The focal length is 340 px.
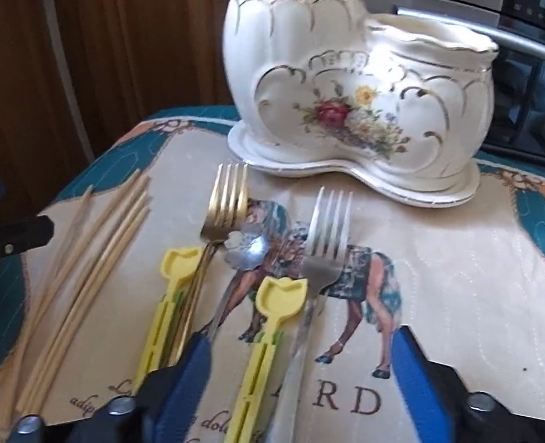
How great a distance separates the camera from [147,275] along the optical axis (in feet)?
0.622

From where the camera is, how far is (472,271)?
0.576 feet

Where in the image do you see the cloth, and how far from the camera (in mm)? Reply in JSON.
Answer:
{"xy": [497, 306], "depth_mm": 156}

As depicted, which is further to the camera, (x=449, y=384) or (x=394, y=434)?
(x=394, y=434)

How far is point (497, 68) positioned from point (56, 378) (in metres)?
0.570

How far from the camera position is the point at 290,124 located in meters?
0.205

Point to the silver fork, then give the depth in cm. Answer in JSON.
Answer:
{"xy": [302, 328], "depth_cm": 15.8}

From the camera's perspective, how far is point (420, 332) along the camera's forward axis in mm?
150

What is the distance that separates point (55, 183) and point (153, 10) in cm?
32.9

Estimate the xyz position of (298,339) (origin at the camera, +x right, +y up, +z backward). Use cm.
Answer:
(1.2, -5.5, -15.4)

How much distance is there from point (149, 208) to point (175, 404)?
6.98 inches

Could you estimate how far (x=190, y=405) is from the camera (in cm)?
8.6

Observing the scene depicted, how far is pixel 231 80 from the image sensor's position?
205mm

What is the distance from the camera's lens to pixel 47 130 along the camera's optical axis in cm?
48.0

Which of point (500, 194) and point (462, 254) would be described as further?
point (500, 194)

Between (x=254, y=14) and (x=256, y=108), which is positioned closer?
(x=254, y=14)

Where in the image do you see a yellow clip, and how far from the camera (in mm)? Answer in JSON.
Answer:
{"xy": [254, 384], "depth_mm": 135}

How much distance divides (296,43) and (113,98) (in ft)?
1.535

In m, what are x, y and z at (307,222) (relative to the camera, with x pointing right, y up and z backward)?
(0.021, -0.001, -0.214)

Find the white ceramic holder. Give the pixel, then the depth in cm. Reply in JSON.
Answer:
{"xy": [352, 88], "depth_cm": 17.8}

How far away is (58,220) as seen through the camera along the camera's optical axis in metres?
0.229
